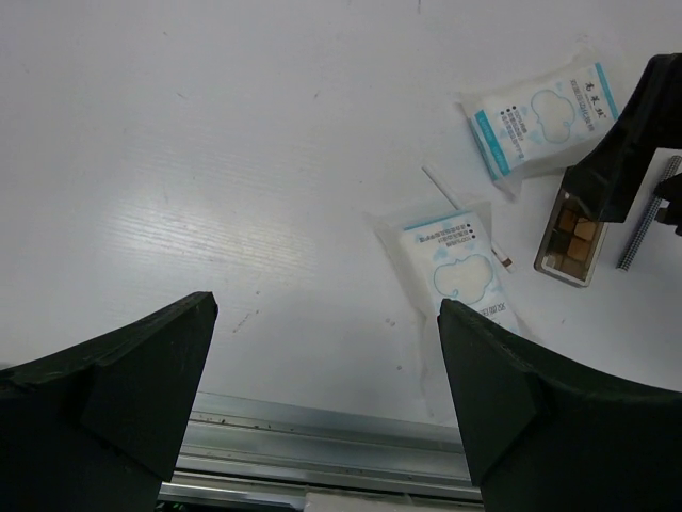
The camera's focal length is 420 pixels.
Q: Pixel [591, 433]: less than 1 in from camera? Yes or no?
A: no
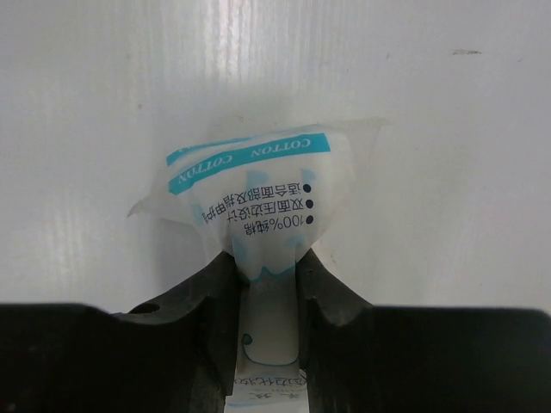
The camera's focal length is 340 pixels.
Q: Pixel [295, 36]: less than 9 in from camera? Yes or no?
A: yes
